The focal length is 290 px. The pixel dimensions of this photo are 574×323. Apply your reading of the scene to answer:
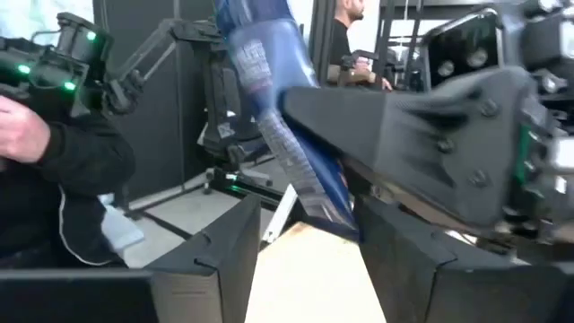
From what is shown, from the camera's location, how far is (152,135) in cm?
234.4

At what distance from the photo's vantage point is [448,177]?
0.339 feet

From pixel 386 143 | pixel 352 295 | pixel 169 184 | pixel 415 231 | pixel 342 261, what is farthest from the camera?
pixel 169 184

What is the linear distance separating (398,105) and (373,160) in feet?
0.069

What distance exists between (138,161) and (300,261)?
2157mm

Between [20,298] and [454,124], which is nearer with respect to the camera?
[20,298]

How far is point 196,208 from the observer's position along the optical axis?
2397 mm

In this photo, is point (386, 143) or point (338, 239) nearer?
point (386, 143)

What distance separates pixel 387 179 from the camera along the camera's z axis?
0.101m

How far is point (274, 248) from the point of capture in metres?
0.555

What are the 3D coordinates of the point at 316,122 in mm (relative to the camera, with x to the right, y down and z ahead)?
(11, -13, 103)

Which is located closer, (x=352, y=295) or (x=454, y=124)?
(x=454, y=124)

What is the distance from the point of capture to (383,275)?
0.083 meters

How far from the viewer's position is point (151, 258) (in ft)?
5.737

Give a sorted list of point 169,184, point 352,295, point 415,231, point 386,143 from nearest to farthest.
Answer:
point 415,231 < point 386,143 < point 352,295 < point 169,184

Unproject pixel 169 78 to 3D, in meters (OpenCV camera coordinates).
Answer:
(-0.925, -0.651, 2.331)

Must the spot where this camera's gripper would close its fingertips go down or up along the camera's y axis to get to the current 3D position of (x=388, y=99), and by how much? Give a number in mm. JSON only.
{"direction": "up", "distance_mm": 39}

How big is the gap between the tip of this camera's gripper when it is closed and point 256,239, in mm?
25

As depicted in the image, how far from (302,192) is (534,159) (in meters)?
0.078

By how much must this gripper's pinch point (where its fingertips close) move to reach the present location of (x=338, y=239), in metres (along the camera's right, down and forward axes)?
(0.099, 0.145, 0.492)

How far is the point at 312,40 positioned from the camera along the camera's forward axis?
1.833 ft

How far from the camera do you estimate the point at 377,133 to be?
3.88 inches

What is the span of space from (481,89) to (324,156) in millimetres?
60

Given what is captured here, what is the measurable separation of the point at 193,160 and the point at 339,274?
8.156 ft

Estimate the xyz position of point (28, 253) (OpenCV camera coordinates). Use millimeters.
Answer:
(-493, 180, 554)

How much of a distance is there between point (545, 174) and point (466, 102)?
33mm

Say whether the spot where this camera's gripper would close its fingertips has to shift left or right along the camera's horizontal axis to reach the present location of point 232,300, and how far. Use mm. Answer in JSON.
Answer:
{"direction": "left", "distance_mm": 23}
